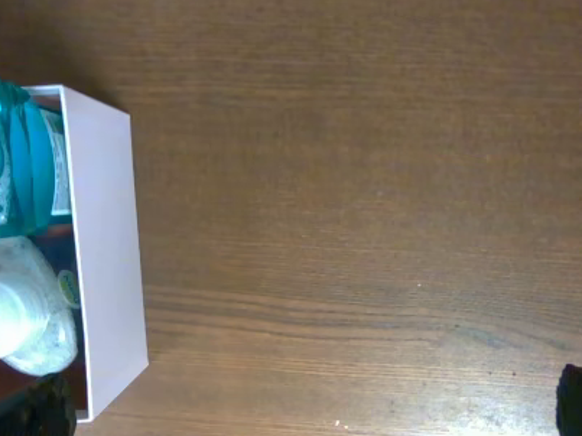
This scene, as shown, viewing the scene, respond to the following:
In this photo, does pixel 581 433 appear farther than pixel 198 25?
No

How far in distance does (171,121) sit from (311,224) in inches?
5.03

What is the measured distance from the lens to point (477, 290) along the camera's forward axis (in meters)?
0.342

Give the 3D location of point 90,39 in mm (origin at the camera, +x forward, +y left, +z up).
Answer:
(348, 148, 131)

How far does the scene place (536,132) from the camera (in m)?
0.334

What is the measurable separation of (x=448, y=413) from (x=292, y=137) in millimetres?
237

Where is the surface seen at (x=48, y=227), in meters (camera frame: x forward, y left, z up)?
(0.252, 0.130, -0.005)

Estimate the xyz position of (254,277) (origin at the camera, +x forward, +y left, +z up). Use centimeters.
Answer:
(35.0, 2.7, -4.5)

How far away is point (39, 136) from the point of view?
23.4cm

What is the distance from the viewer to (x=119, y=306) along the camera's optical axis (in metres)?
0.311

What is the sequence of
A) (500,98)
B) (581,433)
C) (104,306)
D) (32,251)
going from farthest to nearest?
1. (500,98)
2. (104,306)
3. (32,251)
4. (581,433)

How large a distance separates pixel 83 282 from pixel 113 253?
4.5 cm

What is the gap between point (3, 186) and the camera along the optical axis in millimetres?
217

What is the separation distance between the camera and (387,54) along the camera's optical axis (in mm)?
337

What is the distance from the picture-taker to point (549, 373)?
342 mm

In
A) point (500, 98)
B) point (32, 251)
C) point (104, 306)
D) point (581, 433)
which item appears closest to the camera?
point (581, 433)

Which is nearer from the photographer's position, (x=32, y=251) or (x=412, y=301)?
(x=32, y=251)

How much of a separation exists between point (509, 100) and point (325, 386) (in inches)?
9.81

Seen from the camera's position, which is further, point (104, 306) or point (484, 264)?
point (484, 264)

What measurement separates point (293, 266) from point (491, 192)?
0.154 m

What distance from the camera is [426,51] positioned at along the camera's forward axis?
33.6cm

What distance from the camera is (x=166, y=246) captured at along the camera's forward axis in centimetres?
35.3

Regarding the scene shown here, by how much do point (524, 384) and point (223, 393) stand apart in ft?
0.746
